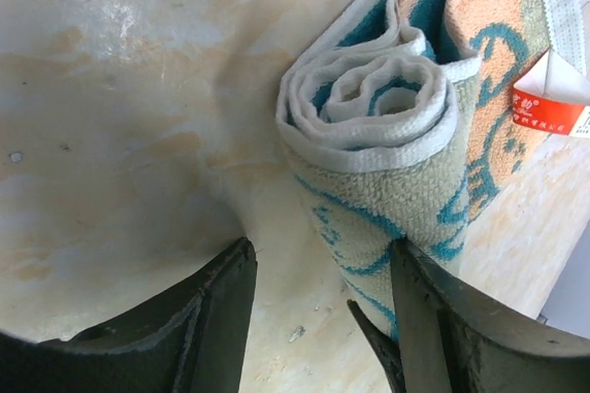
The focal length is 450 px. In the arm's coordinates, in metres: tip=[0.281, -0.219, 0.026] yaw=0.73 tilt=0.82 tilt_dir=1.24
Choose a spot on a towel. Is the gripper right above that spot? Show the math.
Towel: pixel (404, 145)
Spot straight below the gripper: (320, 247)
Error right in the picture ≈ 0.006 m
Error up in the picture ≈ 0.043 m
Picture right, in the arm's axes = (cos(yaw), sin(yaw)) = (cos(0.73), sin(0.73)) = (0.745, 0.667)
Picture up, in the arm's axes = (-sin(yaw), cos(yaw)) = (-0.667, 0.745)
Move = error right × picture right + error up × picture up = 0.006 × (0.745, 0.667) + 0.043 × (-0.667, 0.745) = (-0.024, 0.036) m
New position = tip + move = (0.281, -0.219) + (-0.024, 0.036) = (0.257, -0.183) m
Distance to move = √((-0.024)² + 0.036²) = 0.043 m
Lined up (within 0.02 m)? 0.043 ≥ 0.02, so no
